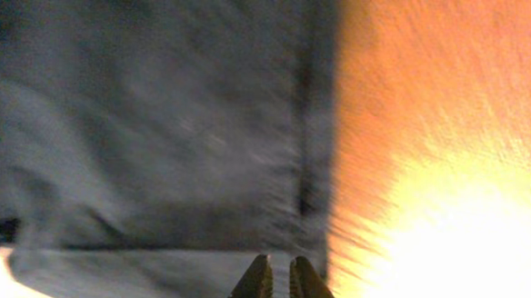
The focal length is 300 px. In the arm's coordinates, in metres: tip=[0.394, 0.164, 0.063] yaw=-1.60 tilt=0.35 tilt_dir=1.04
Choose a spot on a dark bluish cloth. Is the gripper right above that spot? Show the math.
Dark bluish cloth: pixel (162, 108)
Where the gripper would land: (321, 191)
Offset right in the image ≈ -0.105 m
Offset up in the image ≈ 0.043 m
Image right, in the arm's axes = (cos(yaw), sin(yaw)) = (cos(-1.60), sin(-1.60)) = (-0.029, -1.000)
Image up, in the arm's axes = (-sin(yaw), cos(yaw)) = (1.000, -0.029)
Move = offset right × image right + offset up × image up = -0.105 × (-0.029, -1.000) + 0.043 × (1.000, -0.029) = (0.046, 0.104) m
Target = tip + move = (0.394, 0.164) + (0.046, 0.104) = (0.440, 0.268) m
Length of the move = √(0.046² + 0.104²) = 0.114 m
Lined up (within 0.02 m)? 0.114 ≥ 0.02, so no
